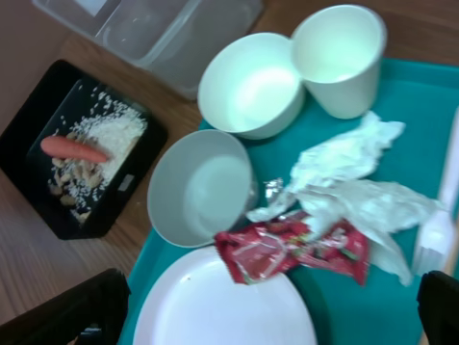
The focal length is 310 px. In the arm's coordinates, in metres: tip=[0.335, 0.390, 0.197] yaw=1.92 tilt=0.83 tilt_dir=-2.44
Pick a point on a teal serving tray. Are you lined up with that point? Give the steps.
Teal serving tray: pixel (364, 316)
Going straight down, the gripper lands at: (352, 283)
Offset right in the image ≈ 0.009 m
Offset up in the image ≈ -0.026 m
Image right, in the arm's axes = (cos(yaw), sin(yaw)) = (cos(1.92), sin(1.92)) = (-0.342, 0.940)
Image up, in the arm's axes = (-sin(yaw), cos(yaw)) = (-0.940, -0.342)
Move = offset right · image right + offset up · image up = 0.009 · (-0.342, 0.940) + (-0.026) · (-0.940, -0.342) = (0.021, 0.017) m
New position = tip + move = (0.335, 0.390) + (0.021, 0.017) = (0.356, 0.407) m
Distance to move = √(0.021² + 0.017²) = 0.027 m
Lined up (within 0.02 m)? 0.027 ≥ 0.02, so no
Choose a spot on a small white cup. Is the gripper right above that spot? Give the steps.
Small white cup: pixel (340, 35)
Going straight down, the gripper lands at: (352, 283)
Offset right in the image ≈ 0.014 m (measured parallel to the ground, though from here the point appears left of the landing spot)
Offset up in the image ≈ 0.204 m
Image right, in the arm's axes = (cos(yaw), sin(yaw)) = (cos(1.92), sin(1.92)) = (-0.342, 0.940)
Image up, in the arm's axes = (-sin(yaw), cos(yaw)) = (-0.940, -0.342)
Move = offset right · image right + offset up · image up = 0.014 · (-0.342, 0.940) + 0.204 · (-0.940, -0.342) = (-0.197, -0.057) m
New position = tip + move = (0.335, 0.390) + (-0.197, -0.057) = (0.138, 0.333) m
Distance to move = √((-0.197)² + (-0.057)²) = 0.205 m
Lined up (within 0.02 m)? 0.205 ≥ 0.02, so no
